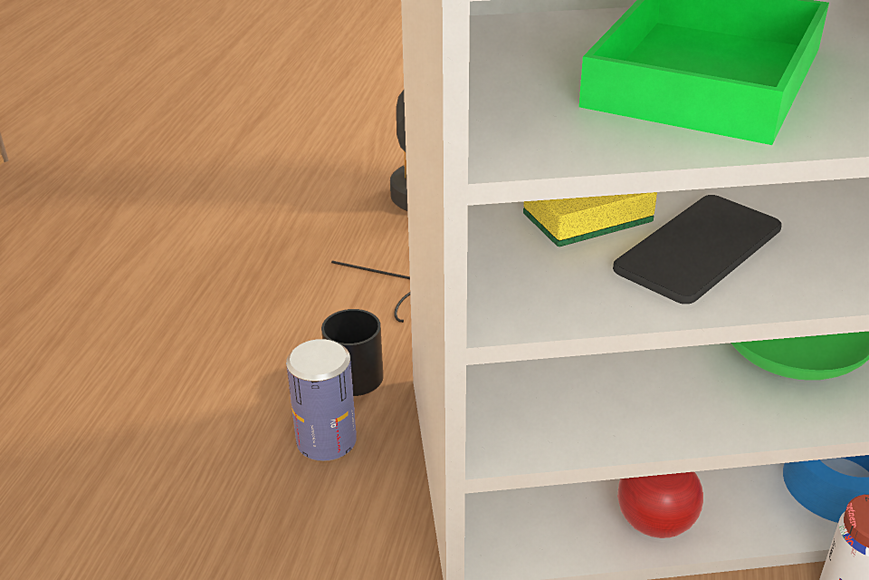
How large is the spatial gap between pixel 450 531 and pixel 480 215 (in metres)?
0.284

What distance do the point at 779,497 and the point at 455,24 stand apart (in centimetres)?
64.0

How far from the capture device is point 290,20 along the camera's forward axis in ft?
7.036

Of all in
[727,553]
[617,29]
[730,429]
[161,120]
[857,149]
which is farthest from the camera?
[161,120]

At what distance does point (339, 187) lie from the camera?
5.109 ft

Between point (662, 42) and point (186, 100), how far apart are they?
117.0 cm

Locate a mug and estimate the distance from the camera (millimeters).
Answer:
(359, 352), 1125 millimeters

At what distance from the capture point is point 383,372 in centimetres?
119.3

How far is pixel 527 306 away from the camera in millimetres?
795

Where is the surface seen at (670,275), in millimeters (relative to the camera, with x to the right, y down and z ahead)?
(193, -12, 814)

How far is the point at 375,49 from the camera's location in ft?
6.588

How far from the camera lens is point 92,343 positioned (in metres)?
1.245

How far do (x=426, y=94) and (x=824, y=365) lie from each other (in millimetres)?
481

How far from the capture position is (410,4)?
816 millimetres

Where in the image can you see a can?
(321, 399)

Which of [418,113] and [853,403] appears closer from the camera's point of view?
[418,113]

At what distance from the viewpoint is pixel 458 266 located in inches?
27.89

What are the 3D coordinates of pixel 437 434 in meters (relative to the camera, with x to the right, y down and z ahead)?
(0.003, 0.128, 0.879)

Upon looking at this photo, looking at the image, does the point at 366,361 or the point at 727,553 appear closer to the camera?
the point at 727,553
